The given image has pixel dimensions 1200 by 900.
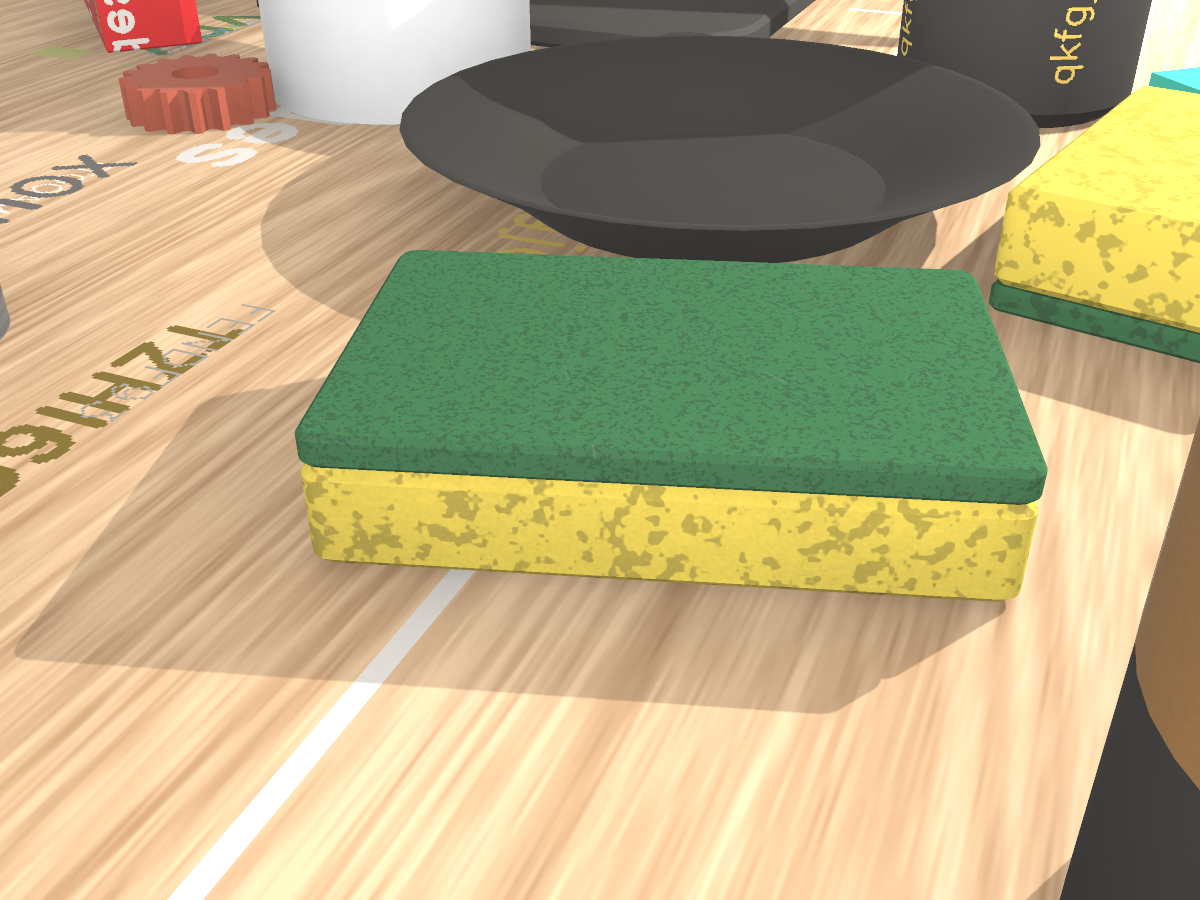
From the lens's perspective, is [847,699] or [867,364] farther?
[867,364]

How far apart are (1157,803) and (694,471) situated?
0.08 m

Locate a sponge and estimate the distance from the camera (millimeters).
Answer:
[677, 426], 184 millimeters

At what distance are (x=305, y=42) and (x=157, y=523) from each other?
225mm

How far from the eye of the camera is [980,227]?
315mm

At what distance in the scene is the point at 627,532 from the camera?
185 mm

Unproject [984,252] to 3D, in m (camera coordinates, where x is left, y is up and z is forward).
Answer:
(-0.094, 0.048, 0.301)

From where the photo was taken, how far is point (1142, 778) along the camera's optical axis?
0.11m

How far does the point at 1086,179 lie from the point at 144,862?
0.22m

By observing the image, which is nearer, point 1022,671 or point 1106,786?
point 1106,786

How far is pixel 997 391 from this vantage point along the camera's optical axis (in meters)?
0.19

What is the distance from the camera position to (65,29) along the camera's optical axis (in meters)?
0.50

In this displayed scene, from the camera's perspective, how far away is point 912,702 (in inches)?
6.66

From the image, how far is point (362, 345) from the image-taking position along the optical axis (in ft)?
0.68

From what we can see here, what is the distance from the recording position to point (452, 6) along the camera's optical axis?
37.7 centimetres

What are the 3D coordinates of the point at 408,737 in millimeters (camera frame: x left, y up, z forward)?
(25, -38, 164)

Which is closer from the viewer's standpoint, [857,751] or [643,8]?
[857,751]

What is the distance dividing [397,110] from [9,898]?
291mm
